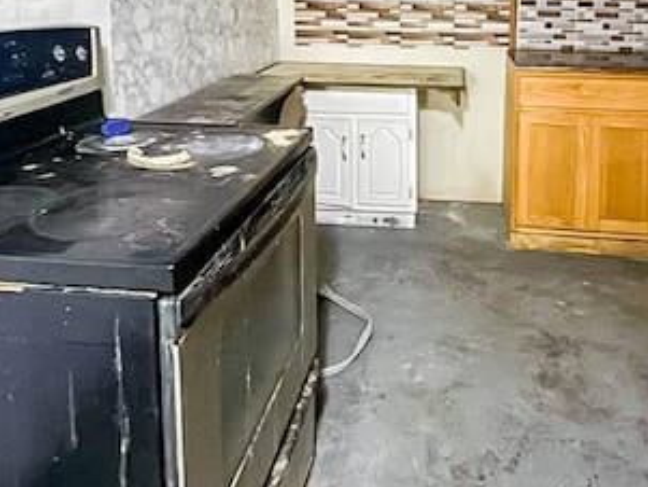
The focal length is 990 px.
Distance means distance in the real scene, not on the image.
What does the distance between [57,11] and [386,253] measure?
2418mm

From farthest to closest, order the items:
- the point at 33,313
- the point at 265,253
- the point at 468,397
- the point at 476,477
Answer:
the point at 468,397 → the point at 476,477 → the point at 265,253 → the point at 33,313

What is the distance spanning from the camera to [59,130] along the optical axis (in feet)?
7.44

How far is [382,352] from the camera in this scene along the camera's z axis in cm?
346

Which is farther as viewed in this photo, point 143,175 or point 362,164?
point 362,164

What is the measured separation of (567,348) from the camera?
3.53 metres

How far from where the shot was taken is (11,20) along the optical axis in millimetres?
2251

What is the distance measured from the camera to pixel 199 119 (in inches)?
120

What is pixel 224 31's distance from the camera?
168 inches

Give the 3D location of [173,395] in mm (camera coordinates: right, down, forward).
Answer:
(-208, 208, 1373)

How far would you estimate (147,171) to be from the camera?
194 centimetres

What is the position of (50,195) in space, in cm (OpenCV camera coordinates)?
(-49, -9, 176)

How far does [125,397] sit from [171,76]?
2.27 metres

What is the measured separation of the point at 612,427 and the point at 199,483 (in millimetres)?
1783

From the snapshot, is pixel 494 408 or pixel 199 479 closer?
pixel 199 479

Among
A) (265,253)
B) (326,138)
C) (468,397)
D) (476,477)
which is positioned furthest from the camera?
(326,138)

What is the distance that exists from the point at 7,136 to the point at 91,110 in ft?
1.62

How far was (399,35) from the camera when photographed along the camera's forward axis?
541 cm

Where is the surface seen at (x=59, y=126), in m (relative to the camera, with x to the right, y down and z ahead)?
(-0.62, -0.27, 2.27)

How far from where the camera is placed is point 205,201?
170cm

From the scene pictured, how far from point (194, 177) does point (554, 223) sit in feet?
10.2

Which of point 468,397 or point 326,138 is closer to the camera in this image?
point 468,397

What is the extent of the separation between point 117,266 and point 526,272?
3.24m
